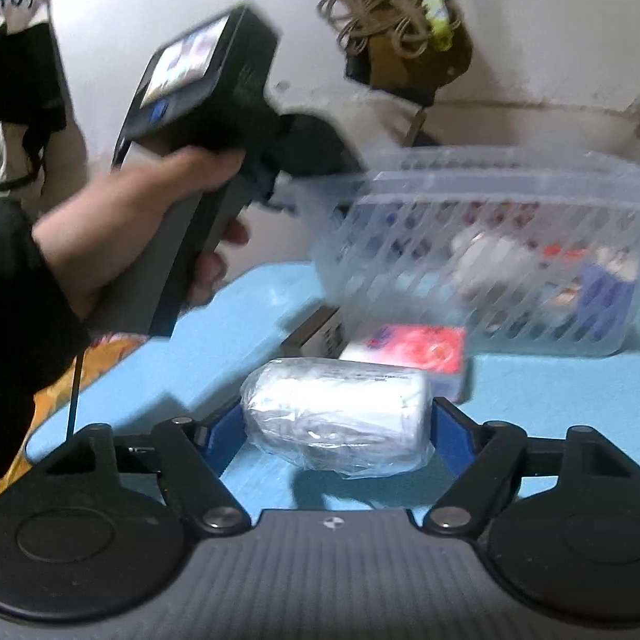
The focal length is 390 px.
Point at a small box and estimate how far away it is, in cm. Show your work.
Location: (423, 347)
Edge pixels: (340, 356), (465, 365)
Size in the image = √((465 − 340)² + (365 − 356)²) = 125 px
True size ≈ 7.4 cm
Distance = focal length × true size ÷ size in the image = 390 × 7.4 ÷ 125 = 23.1 cm
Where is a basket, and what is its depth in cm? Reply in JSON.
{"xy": [530, 248], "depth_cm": 21.3}
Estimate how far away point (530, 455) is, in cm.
7.9
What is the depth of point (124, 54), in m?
0.805
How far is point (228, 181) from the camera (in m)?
0.185
